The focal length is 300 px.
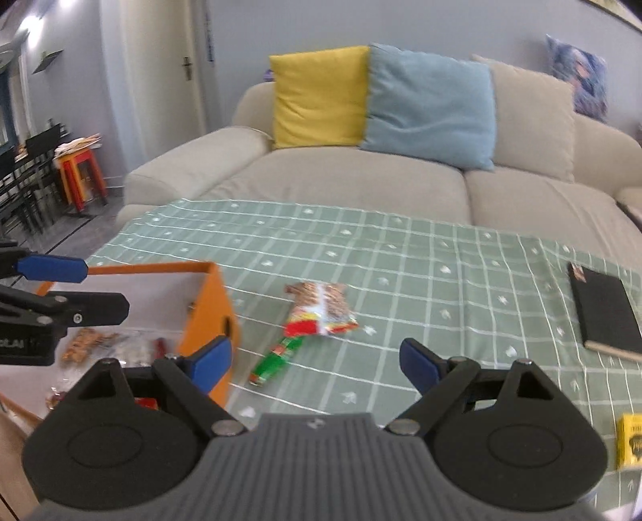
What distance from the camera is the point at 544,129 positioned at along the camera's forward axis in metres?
0.710

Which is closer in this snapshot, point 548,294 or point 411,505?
point 411,505

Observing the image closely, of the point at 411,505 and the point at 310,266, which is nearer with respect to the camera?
the point at 411,505

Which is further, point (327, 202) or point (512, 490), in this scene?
point (327, 202)

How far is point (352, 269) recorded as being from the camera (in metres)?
0.462

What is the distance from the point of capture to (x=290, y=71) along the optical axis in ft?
3.083

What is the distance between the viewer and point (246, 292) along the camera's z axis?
1.427 feet

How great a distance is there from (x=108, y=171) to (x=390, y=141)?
2324mm

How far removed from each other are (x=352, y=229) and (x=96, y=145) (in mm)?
2396

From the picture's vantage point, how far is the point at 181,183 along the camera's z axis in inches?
31.25

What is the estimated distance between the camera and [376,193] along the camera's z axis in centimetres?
66.9

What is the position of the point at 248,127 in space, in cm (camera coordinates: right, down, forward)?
(-29.3, -61.3, 116.5)

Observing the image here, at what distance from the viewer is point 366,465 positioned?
0.044 m

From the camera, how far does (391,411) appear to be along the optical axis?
0.895 ft

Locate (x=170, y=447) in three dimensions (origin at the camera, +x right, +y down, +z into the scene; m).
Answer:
(-0.029, 0.035, 0.046)

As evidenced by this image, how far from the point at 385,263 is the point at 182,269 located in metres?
0.304

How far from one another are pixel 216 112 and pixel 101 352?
9.164 ft
